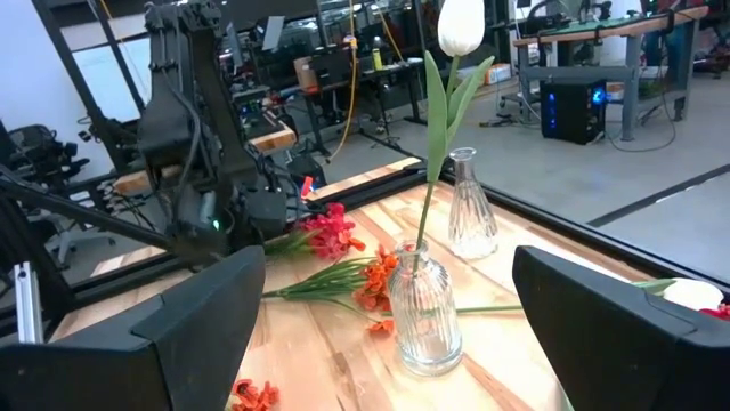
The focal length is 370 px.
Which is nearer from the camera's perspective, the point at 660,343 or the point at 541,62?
the point at 660,343

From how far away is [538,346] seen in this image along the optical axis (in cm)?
35.7

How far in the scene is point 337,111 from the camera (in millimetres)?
4539

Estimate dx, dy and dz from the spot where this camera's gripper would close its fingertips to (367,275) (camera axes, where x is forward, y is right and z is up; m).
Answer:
(0.369, -0.005, -0.073)

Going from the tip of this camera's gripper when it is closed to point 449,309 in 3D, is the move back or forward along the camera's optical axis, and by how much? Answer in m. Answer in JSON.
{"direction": "forward", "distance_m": 0.230}

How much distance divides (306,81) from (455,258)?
3.948 meters

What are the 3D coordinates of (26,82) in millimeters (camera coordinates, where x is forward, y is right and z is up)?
(3171, -2889, 1034)

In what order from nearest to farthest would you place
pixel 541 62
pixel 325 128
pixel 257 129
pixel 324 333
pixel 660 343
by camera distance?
pixel 660 343
pixel 324 333
pixel 257 129
pixel 541 62
pixel 325 128

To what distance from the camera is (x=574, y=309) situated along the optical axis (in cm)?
8.1

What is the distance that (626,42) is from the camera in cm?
271.3

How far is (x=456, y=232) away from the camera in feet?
1.688

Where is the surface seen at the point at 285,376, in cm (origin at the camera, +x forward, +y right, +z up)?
(39.1, -8.2, -18.1)

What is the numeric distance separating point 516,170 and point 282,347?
2764 mm

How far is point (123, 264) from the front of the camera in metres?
0.730

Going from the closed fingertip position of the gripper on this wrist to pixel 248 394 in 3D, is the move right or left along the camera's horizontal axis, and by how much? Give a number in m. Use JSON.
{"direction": "left", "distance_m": 0.115}

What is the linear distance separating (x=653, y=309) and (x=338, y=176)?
3556mm

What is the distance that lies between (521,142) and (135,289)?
3412 mm

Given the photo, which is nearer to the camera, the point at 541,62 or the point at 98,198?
the point at 98,198

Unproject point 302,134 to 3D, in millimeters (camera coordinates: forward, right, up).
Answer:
(4468, -727, 829)

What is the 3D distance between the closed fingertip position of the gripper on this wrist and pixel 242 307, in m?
0.045

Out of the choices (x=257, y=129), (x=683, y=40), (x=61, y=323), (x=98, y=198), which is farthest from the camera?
(x=683, y=40)

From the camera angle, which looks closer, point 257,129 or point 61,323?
point 61,323

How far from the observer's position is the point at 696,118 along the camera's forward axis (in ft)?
9.793

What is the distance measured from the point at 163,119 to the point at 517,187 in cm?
251.9

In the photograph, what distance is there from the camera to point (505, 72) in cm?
553.2

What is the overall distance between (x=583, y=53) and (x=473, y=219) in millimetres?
3644

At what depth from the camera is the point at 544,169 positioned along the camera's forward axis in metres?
2.758
